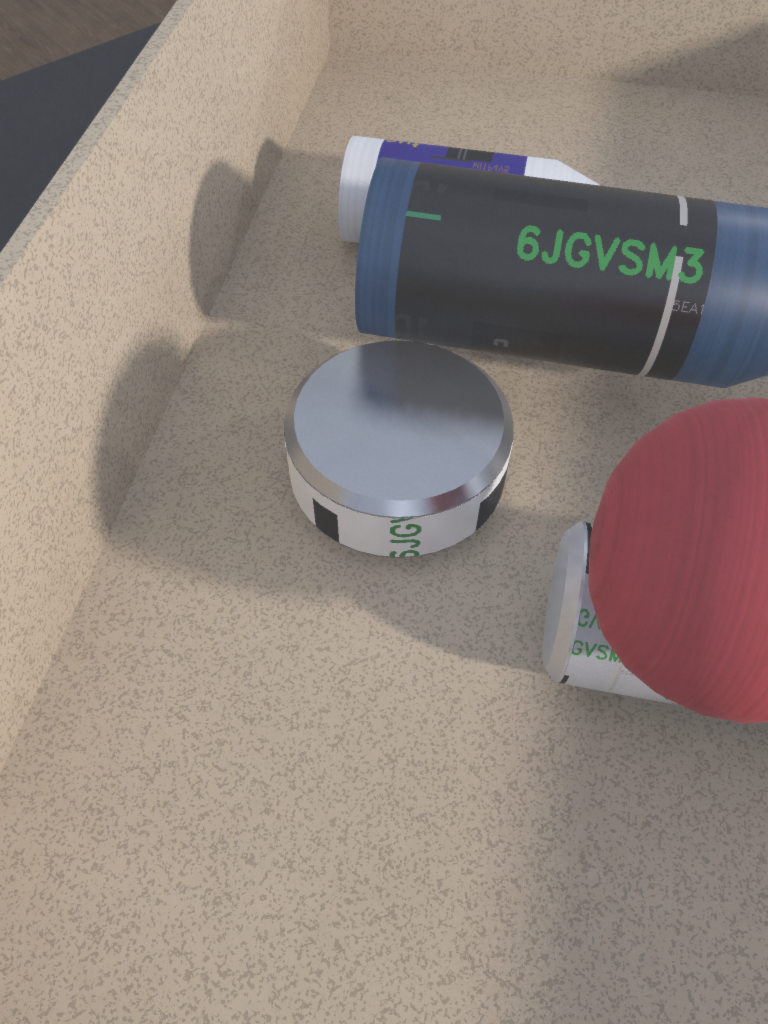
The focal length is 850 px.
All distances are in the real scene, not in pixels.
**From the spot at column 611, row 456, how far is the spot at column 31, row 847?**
Best guess: 251 mm.

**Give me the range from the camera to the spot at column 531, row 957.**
Close to 243 mm.

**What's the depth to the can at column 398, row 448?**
Roughly 303 mm from the viewpoint.

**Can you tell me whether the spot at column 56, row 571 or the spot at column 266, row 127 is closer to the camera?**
The spot at column 56, row 571 is nearer.

